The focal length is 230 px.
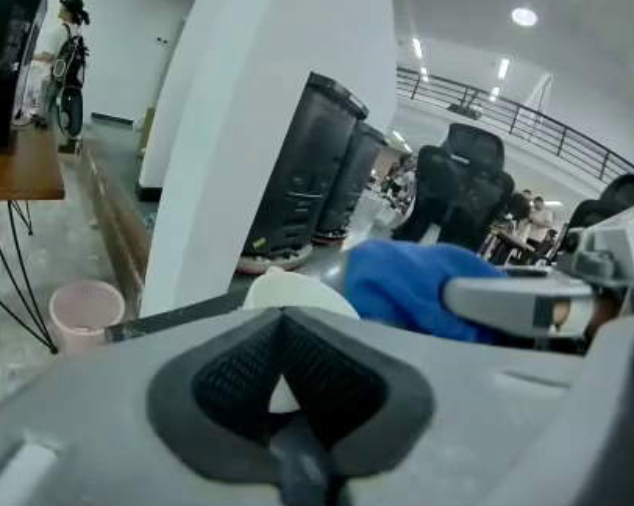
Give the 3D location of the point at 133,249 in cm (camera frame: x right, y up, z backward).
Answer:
(-89.3, -2.1, -96.7)

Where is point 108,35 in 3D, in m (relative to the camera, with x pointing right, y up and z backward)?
(-2.919, 2.937, -1.597)

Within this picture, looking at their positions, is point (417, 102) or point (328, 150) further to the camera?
point (417, 102)

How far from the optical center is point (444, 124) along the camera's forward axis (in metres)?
5.22

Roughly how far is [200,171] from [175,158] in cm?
15.4

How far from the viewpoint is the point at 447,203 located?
1.14 m

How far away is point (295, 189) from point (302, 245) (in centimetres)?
46.6

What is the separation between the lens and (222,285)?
33.45 inches

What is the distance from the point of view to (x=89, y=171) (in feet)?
4.53

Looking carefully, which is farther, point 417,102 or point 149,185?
point 417,102

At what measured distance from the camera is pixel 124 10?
1497 mm

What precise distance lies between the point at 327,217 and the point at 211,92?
1.45 meters

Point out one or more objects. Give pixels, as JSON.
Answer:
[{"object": "mug", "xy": [280, 392]}, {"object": "cloth", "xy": [423, 281]}]

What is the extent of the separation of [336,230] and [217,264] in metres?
1.42

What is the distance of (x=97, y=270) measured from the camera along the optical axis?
108.7 cm

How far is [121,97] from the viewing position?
7.817 feet

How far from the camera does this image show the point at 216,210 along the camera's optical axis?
600 millimetres

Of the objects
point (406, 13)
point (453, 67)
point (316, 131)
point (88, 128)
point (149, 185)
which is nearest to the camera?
point (316, 131)
